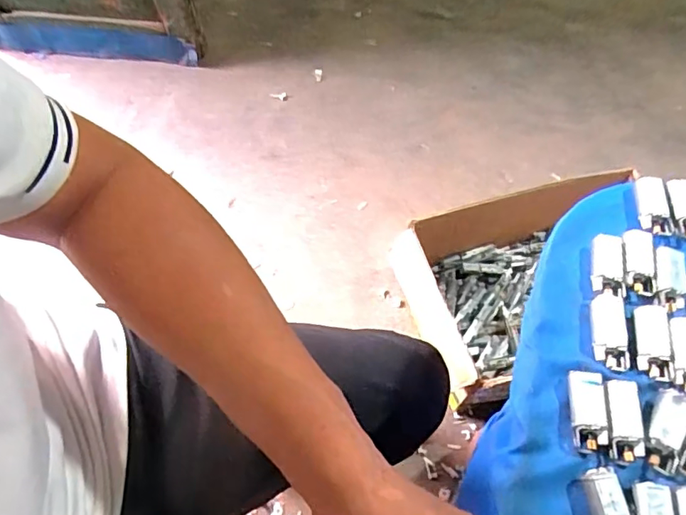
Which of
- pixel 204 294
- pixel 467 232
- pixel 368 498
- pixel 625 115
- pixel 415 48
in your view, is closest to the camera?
pixel 368 498

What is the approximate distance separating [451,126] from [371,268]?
0.461 metres

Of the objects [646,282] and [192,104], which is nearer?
[646,282]

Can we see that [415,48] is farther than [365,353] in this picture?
Yes

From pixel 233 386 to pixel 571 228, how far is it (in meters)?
0.266

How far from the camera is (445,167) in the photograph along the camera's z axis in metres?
1.228

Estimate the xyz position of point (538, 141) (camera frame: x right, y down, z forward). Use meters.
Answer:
(0.482, -0.286, 1.322)

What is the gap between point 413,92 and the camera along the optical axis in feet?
4.508

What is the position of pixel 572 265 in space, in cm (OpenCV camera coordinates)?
(16.1, 0.6, 37.7)

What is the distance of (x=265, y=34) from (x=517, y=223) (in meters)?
0.931

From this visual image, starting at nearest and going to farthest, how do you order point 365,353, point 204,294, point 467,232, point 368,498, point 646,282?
point 368,498
point 204,294
point 646,282
point 365,353
point 467,232

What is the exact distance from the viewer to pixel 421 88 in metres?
1.382

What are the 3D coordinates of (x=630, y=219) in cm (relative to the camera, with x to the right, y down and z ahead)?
(20.7, -2.7, 38.5)

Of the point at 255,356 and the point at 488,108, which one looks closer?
the point at 255,356

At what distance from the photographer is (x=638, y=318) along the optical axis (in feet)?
1.146

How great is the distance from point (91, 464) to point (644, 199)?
0.444 meters

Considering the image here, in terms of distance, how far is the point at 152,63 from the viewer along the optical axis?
52.49 inches

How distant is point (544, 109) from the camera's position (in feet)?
4.426

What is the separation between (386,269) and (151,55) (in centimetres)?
83.8

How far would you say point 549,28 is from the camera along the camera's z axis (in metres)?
1.476

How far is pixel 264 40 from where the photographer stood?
1.493 m

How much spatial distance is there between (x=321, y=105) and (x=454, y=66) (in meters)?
0.409

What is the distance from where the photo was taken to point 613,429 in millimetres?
313
